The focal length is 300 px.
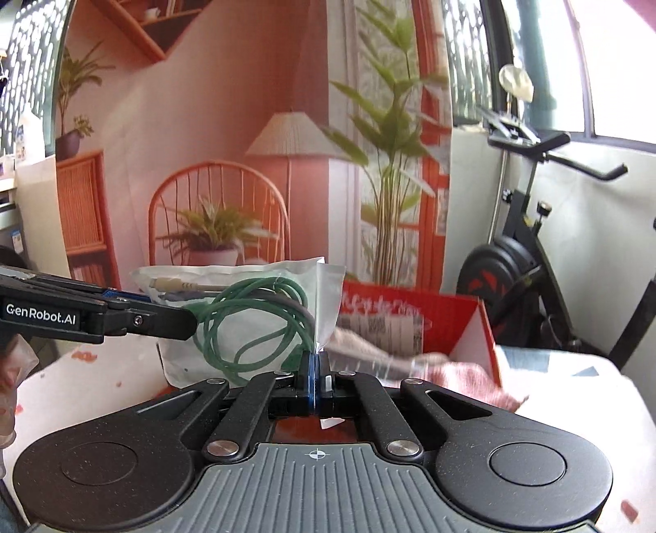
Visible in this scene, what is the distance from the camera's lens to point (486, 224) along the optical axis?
4.241ft

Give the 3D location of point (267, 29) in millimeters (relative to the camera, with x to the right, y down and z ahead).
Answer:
(-134, -761, 659)

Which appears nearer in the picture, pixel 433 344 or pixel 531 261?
pixel 433 344

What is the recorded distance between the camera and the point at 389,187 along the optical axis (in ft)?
2.915

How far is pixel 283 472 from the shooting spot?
51 millimetres

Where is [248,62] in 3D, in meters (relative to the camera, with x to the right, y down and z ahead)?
(-0.186, -0.650, 0.697)

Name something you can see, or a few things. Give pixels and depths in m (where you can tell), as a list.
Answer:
- box (459, 324): 0.393 m
- pink towel (463, 377)

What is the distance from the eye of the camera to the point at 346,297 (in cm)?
44.6

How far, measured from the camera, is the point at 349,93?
0.766m

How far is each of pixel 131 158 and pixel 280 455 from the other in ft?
3.202

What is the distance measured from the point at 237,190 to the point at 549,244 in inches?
49.00

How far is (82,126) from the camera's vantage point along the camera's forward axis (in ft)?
2.195

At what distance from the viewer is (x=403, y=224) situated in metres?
0.937

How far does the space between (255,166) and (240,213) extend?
14.6 centimetres

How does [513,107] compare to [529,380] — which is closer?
[529,380]

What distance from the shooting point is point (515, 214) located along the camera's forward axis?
923 millimetres

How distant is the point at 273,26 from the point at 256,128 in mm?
346

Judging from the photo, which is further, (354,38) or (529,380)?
(354,38)
